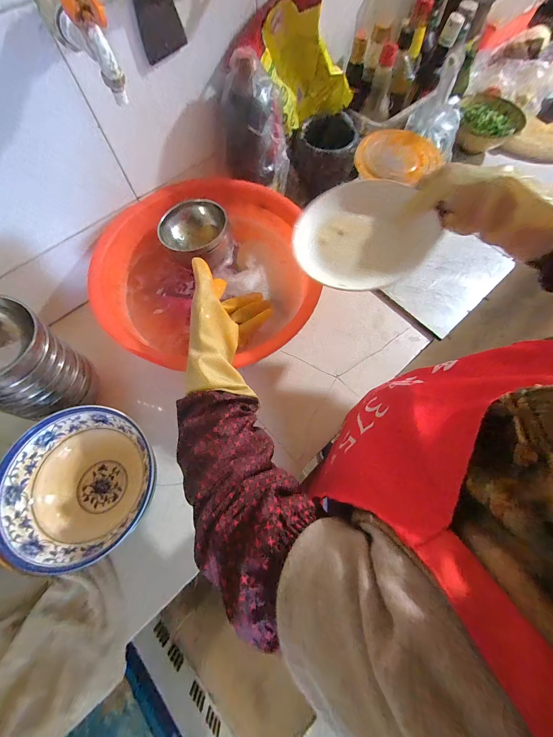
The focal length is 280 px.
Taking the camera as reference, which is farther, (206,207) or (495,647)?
(206,207)

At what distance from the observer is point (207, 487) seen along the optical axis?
28.5 centimetres

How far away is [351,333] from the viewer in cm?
61.6

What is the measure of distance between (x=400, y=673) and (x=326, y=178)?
0.792 metres

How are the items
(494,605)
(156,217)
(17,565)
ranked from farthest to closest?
(156,217) → (17,565) → (494,605)

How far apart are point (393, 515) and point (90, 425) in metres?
0.465

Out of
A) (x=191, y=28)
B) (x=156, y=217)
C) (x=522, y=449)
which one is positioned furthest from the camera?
(x=156, y=217)

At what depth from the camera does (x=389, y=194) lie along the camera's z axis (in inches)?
16.59

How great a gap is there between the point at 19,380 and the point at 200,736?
4.003 feet

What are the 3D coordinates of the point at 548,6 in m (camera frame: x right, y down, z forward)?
(0.726, -0.968, 0.751)

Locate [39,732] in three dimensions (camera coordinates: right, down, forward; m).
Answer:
(-0.339, 0.521, 0.401)

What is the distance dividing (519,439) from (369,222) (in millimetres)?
377

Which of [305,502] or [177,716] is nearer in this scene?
[305,502]

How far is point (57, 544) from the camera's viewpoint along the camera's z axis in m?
0.395

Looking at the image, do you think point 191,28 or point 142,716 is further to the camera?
point 142,716

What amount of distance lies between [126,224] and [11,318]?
0.286 m

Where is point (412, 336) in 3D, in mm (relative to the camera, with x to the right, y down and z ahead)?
(294, -69, 606)

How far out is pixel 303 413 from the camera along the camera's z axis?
0.574 meters

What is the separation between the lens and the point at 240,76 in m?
0.449

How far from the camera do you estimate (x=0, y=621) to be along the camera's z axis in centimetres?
43.0

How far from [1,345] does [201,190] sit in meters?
0.437

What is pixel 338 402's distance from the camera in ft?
1.880

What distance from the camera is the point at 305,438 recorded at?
555 millimetres
